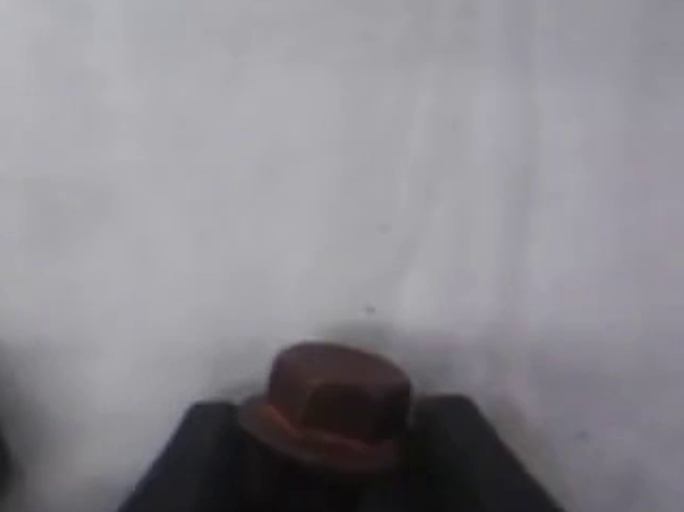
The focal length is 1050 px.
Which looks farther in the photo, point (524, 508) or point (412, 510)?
point (412, 510)

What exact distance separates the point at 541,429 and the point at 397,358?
0.064 feet

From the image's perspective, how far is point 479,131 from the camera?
0.414 feet

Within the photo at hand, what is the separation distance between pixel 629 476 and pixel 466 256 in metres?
0.03

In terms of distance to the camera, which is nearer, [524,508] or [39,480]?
[524,508]

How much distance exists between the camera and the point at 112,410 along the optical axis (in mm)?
128

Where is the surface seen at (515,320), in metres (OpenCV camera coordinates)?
(0.021, 0.008, 0.129)

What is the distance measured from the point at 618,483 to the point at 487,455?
0.119 feet

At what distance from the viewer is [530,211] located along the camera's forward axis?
0.13 metres

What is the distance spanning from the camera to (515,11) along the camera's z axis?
12.5 centimetres

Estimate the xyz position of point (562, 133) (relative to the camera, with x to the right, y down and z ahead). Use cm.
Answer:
(2.7, -1.5, 12.7)

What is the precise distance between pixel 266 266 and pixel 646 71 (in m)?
0.05

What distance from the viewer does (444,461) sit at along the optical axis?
0.10 m

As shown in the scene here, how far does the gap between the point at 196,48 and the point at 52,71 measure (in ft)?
0.06

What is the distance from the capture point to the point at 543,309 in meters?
0.13

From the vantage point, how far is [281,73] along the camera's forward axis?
4.91 inches

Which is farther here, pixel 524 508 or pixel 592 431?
pixel 592 431

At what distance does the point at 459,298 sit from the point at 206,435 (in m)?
0.04

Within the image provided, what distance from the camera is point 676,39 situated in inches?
4.96

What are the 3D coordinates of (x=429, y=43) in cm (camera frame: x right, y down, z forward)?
(1.1, -2.5, 12.5)

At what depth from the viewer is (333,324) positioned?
0.13m
